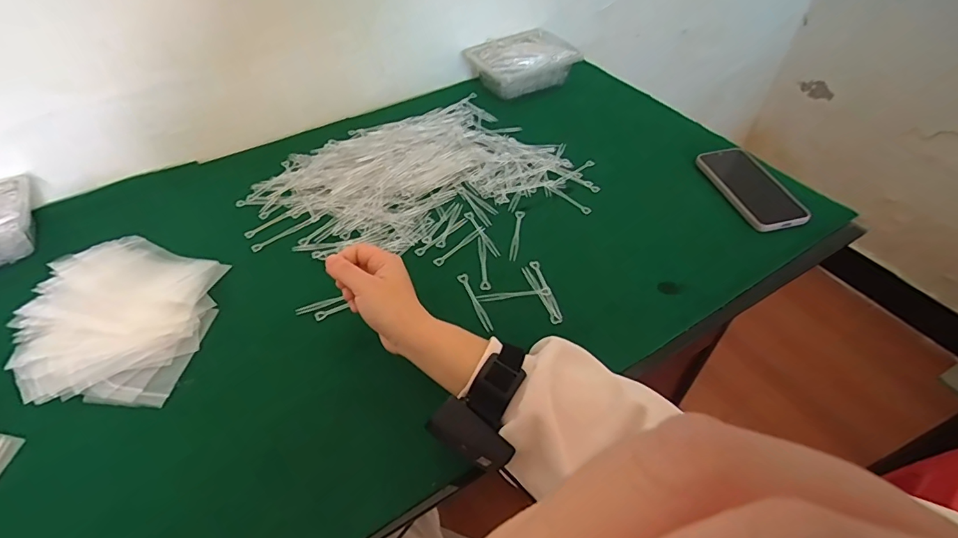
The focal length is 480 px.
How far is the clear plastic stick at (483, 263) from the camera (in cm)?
58.7
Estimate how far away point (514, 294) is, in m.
0.549
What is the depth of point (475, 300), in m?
0.546
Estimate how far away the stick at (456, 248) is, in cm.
60.8
